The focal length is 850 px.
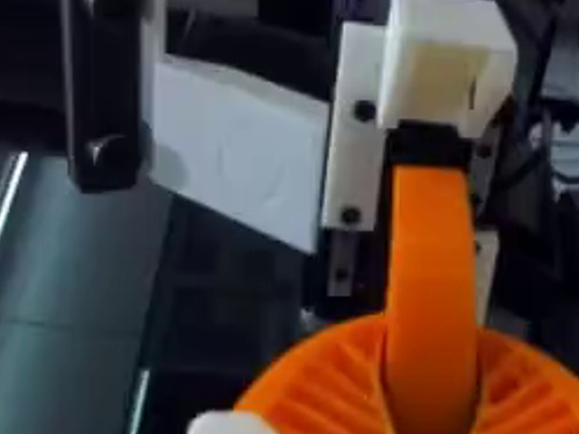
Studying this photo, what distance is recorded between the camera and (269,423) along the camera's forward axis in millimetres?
163

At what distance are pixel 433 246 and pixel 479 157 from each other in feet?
0.465

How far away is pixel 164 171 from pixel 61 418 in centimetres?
346.0

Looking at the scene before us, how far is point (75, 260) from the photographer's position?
4.016 metres

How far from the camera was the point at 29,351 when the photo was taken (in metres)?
3.770

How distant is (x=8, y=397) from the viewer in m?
3.635

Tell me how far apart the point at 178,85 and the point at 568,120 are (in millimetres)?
857

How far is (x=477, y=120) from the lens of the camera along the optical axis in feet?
0.892

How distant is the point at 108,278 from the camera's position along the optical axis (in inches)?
156.41

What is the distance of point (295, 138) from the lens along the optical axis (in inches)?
13.12

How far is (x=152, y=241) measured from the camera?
408.5 cm

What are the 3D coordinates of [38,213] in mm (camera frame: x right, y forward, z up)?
(-1133, 4145, 7)

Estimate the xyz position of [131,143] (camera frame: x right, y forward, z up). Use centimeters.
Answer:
(-6.4, 37.4, 3.0)

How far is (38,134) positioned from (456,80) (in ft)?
10.664

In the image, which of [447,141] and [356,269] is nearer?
[447,141]

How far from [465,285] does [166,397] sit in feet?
11.939

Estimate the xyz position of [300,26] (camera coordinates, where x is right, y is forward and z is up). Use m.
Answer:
(0.031, 2.057, 0.444)

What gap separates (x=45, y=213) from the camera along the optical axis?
4145 millimetres

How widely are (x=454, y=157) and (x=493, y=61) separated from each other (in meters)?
0.034
